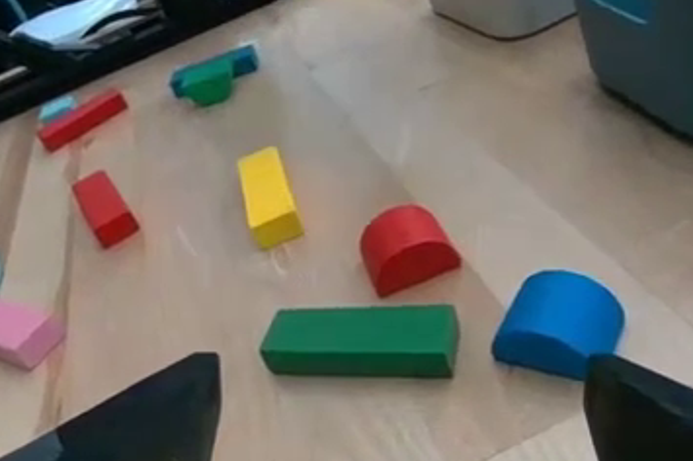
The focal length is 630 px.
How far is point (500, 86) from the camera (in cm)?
36.8
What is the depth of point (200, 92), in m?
0.477
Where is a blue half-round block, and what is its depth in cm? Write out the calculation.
Position in the image: (563, 323)
Opposite edges: (510, 310), (620, 337)
Size in pixels = √((620 − 510)² + (337 − 310)²) = 113 px
Real size ≈ 3.6 cm
Distance = focal length × real size ÷ size in pixels = 630 × 3.6 ÷ 113 = 20.1 cm
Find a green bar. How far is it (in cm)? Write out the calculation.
Position in the image: (325, 340)
Opposite edges: (264, 340), (457, 340)
Size in pixels = 457 − 264 = 193 px
Real size ≈ 7.5 cm
Distance = focal length × real size ÷ size in pixels = 630 × 7.5 ÷ 193 = 24.5 cm
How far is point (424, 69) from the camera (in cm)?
41.4
